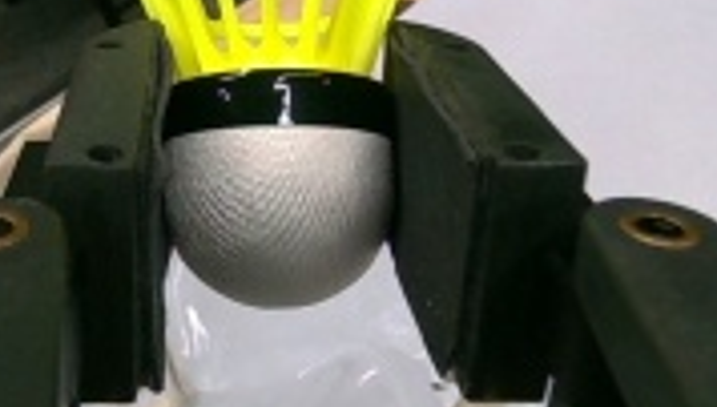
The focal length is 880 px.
In terms of distance from the camera, by what margin does pixel (255,336) exceed pixel (263,151)? Report lengths in cm.
~30.0 cm

Estimate depth: pixel (626,159). Report lengths in cm.
~43.1 cm

the depth at pixel (610,114)? Report lengths in cm.
~44.6 cm

What is the distance between the camera and pixel (22,114)? Report lengths in cm.
~134.7 cm

Pixel (376,360) — depth? Report lengths in cm.
~37.9 cm

